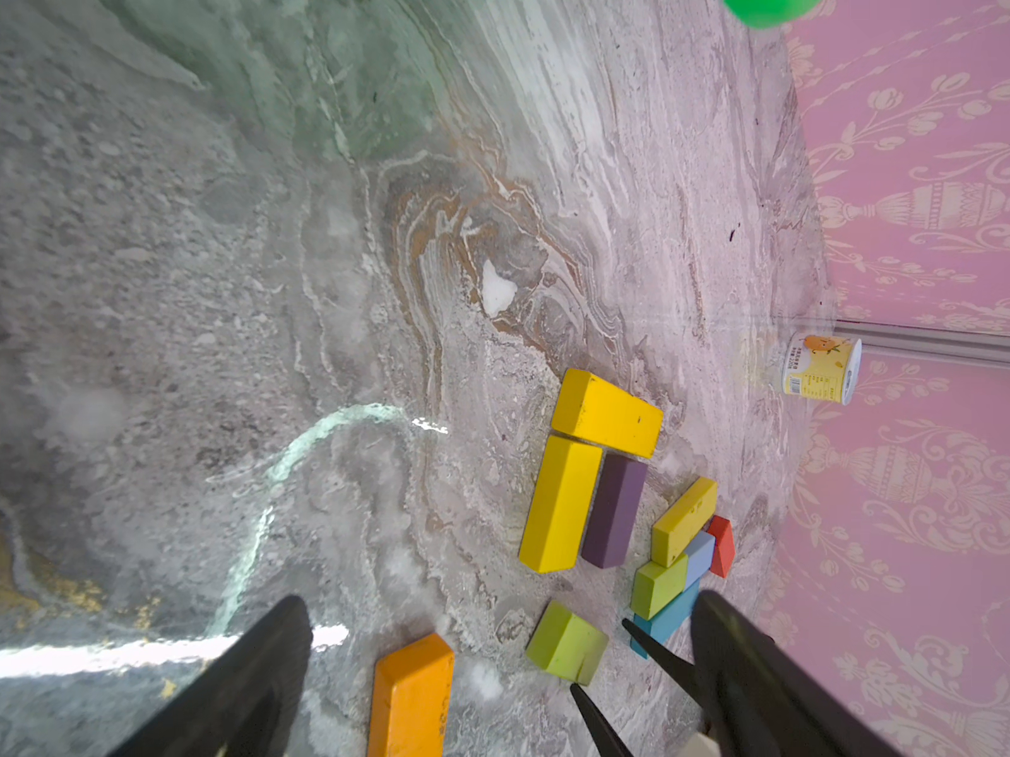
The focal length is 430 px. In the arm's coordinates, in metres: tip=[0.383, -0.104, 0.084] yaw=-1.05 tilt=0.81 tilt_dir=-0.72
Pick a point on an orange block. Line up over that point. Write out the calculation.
Orange block: pixel (411, 695)
Spot straight below the gripper: (355, 496)
Error right in the image ≈ 0.008 m
Error up in the image ≈ -0.073 m
Image right, in the arm's axes = (cos(yaw), sin(yaw)) = (cos(-1.05), sin(-1.05)) = (0.498, -0.867)
Image up, in the arm's axes = (-sin(yaw), cos(yaw)) = (0.867, 0.498)
Move = error right × image right + error up × image up = 0.008 × (0.498, -0.867) + (-0.073) × (0.867, 0.498) = (-0.059, -0.043) m
Target = tip + move = (0.383, -0.104) + (-0.059, -0.043) = (0.324, -0.147) m
Distance to move = √((-0.059)² + (-0.043)²) = 0.073 m
Lined up before moving (within 0.02 m)? 0.073 ≥ 0.02, so no
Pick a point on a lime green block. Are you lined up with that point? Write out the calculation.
Lime green block: pixel (567, 645)
Spot straight below the gripper: (355, 496)
Error right in the image ≈ 0.102 m
Error up in the image ≈ -0.114 m
Image right, in the arm's axes = (cos(yaw), sin(yaw)) = (cos(-1.05), sin(-1.05)) = (0.498, -0.867)
Image up, in the arm's axes = (-sin(yaw), cos(yaw)) = (0.867, 0.498)
Move = error right × image right + error up × image up = 0.102 × (0.498, -0.867) + (-0.114) × (0.867, 0.498) = (-0.048, -0.145) m
Target = tip + move = (0.383, -0.104) + (-0.048, -0.145) = (0.335, -0.249) m
Distance to move = √((-0.048)² + (-0.145)²) = 0.153 m
Lined up (within 0.02 m)? 0.153 ≥ 0.02, so no
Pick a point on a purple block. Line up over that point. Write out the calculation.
Purple block: pixel (622, 479)
Spot straight below the gripper: (355, 496)
Error right in the image ≈ 0.152 m
Error up in the image ≈ -0.042 m (measured in the arm's xy plane; from this camera angle, the point appears above the landing spot)
Image right, in the arm's axes = (cos(yaw), sin(yaw)) = (cos(-1.05), sin(-1.05)) = (0.498, -0.867)
Image up, in the arm's axes = (-sin(yaw), cos(yaw)) = (0.867, 0.498)
Move = error right × image right + error up × image up = 0.152 × (0.498, -0.867) + (-0.042) × (0.867, 0.498) = (0.039, -0.153) m
Target = tip + move = (0.383, -0.104) + (0.039, -0.153) = (0.422, -0.257) m
Distance to move = √(0.039² + (-0.153)²) = 0.158 m
Lined up before moving (within 0.02 m)? 0.158 ≥ 0.02, so no
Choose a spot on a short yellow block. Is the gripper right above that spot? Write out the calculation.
Short yellow block: pixel (601, 414)
Spot straight below the gripper: (355, 496)
Error right in the image ≈ 0.125 m
Error up in the image ≈ 0.002 m
Image right, in the arm's axes = (cos(yaw), sin(yaw)) = (cos(-1.05), sin(-1.05)) = (0.498, -0.867)
Image up, in the arm's axes = (-sin(yaw), cos(yaw)) = (0.867, 0.498)
Move = error right × image right + error up × image up = 0.125 × (0.498, -0.867) + 0.002 × (0.867, 0.498) = (0.064, -0.107) m
Target = tip + move = (0.383, -0.104) + (0.064, -0.107) = (0.447, -0.211) m
Distance to move = √(0.064² + (-0.107)²) = 0.125 m
Lined up (within 0.02 m)? 0.125 ≥ 0.02, so no
